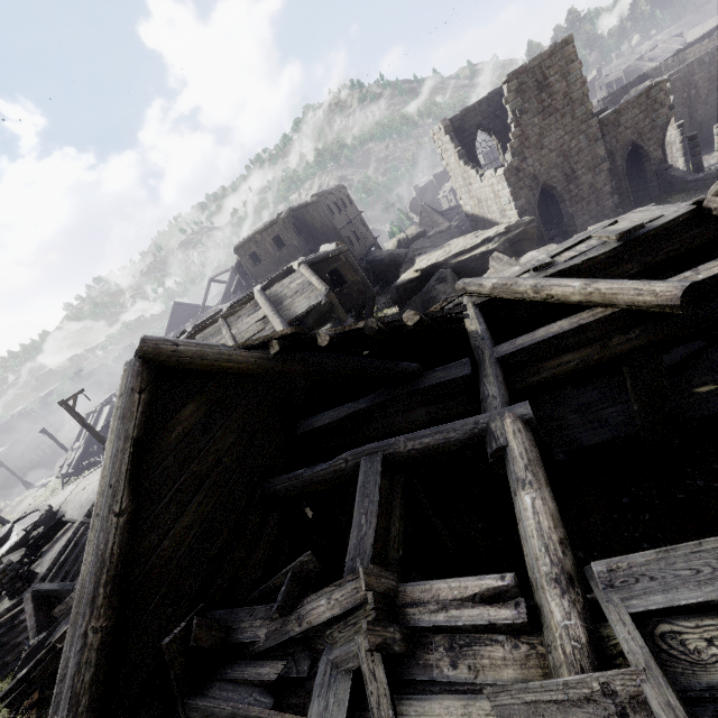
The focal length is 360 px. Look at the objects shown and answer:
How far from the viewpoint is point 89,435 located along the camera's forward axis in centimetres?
3369

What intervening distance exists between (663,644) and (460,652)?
4.69 feet

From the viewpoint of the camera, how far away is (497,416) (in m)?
4.79

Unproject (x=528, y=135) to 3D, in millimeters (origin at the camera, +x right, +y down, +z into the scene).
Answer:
(9188, -12099, 19406)

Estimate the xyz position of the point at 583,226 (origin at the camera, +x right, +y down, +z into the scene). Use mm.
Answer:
(13481, -7968, 21516)

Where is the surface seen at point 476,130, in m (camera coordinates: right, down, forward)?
(7.85, -15.28, 24.03)

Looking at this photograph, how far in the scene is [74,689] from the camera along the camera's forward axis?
3428mm

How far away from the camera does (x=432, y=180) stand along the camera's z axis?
78438mm

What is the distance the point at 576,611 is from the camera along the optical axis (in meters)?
2.65

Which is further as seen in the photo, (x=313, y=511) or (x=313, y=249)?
(x=313, y=249)

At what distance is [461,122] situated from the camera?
23.8 metres

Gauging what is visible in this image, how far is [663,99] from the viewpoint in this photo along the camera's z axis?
21.3 meters

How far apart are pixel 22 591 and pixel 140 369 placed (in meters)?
15.1

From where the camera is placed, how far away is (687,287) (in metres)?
4.59

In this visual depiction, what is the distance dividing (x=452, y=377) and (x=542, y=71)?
21.1 m

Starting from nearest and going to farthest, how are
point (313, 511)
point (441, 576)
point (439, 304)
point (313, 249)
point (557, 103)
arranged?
1. point (439, 304)
2. point (441, 576)
3. point (313, 511)
4. point (557, 103)
5. point (313, 249)

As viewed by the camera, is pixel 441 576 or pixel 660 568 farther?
pixel 441 576

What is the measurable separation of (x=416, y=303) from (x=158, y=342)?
53.7 ft

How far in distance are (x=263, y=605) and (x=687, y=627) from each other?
4037 mm

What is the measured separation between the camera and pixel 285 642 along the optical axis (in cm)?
385

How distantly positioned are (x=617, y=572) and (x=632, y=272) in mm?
6740

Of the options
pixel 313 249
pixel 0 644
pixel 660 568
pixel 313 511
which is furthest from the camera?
pixel 313 249
